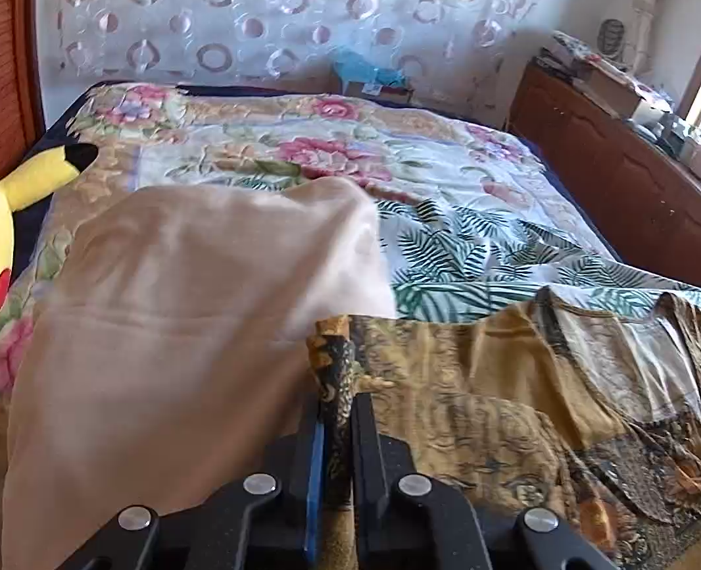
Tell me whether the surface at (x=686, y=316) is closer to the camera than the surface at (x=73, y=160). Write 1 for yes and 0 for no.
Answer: 1
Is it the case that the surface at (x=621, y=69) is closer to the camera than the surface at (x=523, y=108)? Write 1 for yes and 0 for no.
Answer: 1
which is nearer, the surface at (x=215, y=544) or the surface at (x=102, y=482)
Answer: the surface at (x=215, y=544)
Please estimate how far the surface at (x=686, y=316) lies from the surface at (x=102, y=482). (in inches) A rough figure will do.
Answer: 17 in
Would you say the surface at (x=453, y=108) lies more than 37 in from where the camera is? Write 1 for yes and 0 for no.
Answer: 1
